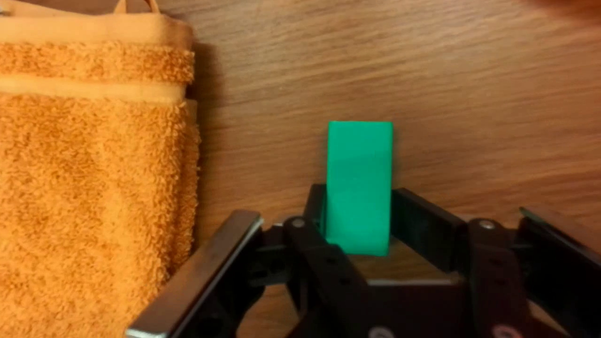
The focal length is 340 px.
1. If I'm looking through this camera, how far away is the spot at x=557, y=74?
Maybe 16.4 centimeters.
2. Is the spot at x=378, y=276 nearer to the point the photo was taken from than the spot at x=446, y=258?
No.
3. which one closer to camera, the spot at x=131, y=133 or the spot at x=405, y=304?
It looks like the spot at x=405, y=304 is nearer.
4. Depth estimate for the spot at x=288, y=165, please.
Somewhere near 18.6 centimeters.
5. camera to the spot at x=437, y=152 distance pls
17.5 centimeters from the camera.
